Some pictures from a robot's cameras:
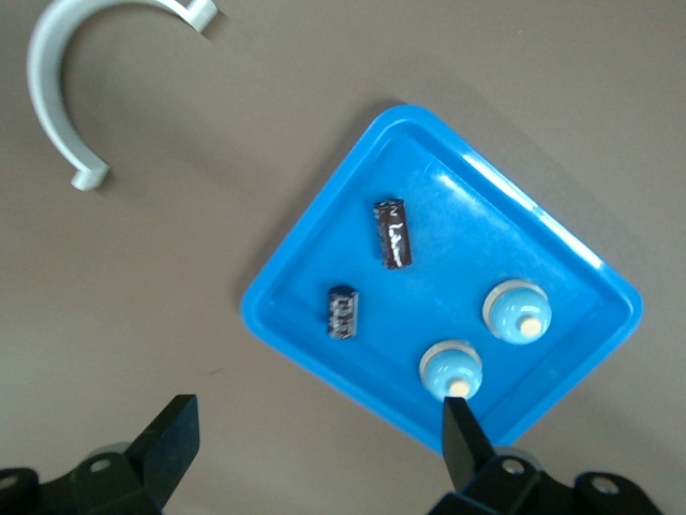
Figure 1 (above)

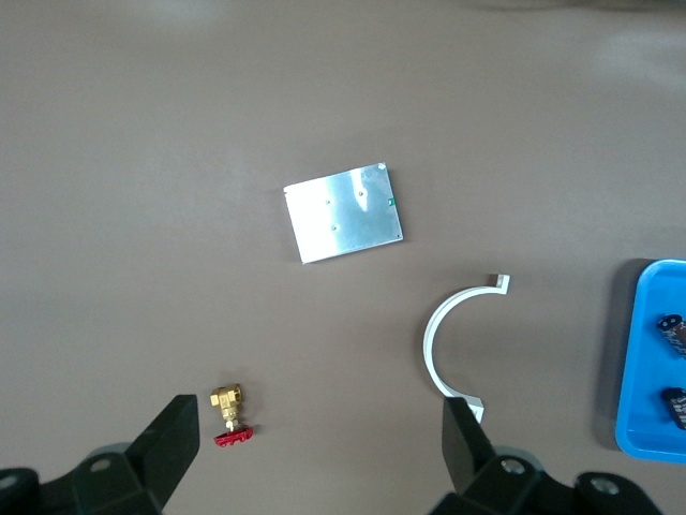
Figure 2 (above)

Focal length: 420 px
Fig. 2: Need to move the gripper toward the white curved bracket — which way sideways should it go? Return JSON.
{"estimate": "right"}
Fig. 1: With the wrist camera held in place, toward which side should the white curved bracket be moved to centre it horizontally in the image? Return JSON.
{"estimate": "right"}
